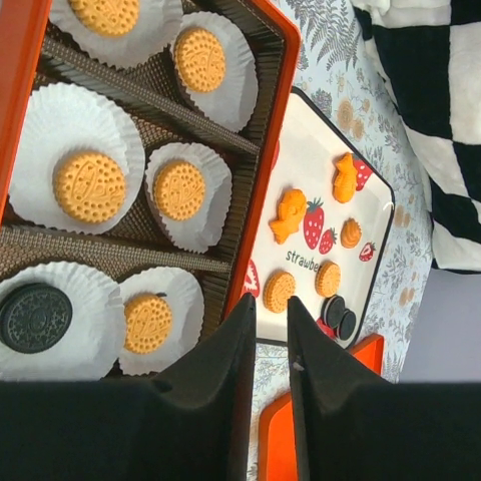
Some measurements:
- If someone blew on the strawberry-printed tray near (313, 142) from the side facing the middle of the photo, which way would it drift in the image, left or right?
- right
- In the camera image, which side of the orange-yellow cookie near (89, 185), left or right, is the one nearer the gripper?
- right
